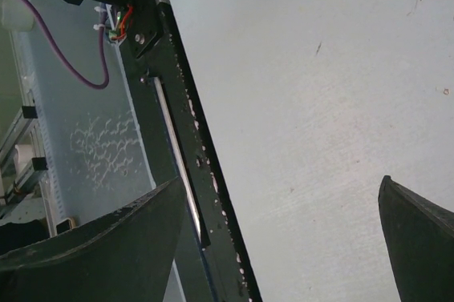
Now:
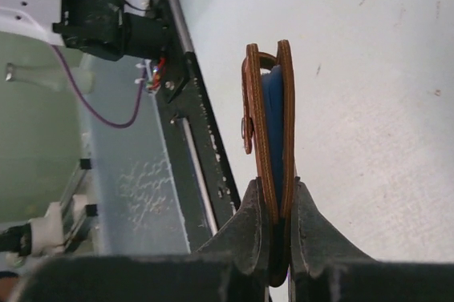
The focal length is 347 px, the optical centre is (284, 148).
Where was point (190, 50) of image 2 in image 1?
[164, 0]
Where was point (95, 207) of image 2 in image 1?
[43, 160]
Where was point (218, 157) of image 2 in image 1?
[197, 124]
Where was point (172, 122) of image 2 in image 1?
[142, 80]
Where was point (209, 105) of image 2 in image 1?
[187, 66]
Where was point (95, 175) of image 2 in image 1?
[42, 126]
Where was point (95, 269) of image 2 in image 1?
on the gripper
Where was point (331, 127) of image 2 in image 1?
[329, 110]
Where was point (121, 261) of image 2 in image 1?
on the gripper
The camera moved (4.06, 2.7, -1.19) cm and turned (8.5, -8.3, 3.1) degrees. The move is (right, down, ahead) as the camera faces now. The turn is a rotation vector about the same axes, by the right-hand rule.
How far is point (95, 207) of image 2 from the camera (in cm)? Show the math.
Same point in image 1: (43, 160)
Lens distortion: small
Without the rotation = (43, 160) rotated by (-8.5, 8.3, -3.1) degrees = (110, 220)
Disparity in x = 110 - 95 = 15 px
Pixels from centre = 110 - 284 = -174 px
Depth = (focal length × move right - pixels from centre × move ahead) / disparity = (347 × 4.06 - (-174) × (-1.19)) / 15 = (1408.82 - 207.06) / 15 = 1201.76 / 15 = 80.1 cm
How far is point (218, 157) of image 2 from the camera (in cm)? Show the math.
Same point in image 1: (197, 124)
Lens distortion: small
Without the rotation = (197, 124) rotated by (-8.5, 8.3, -3.1) degrees = (249, 179)
Disparity in x = 249 - 218 = 31 px
Pixels from centre = 249 - 284 = -35 px
Depth = (focal length × move right - pixels from centre × move ahead) / disparity = (347 × 4.06 - (-35) × (-1.19)) / 31 = (1408.82 - 41.65) / 31 = 1367.17 / 31 = 44.1 cm
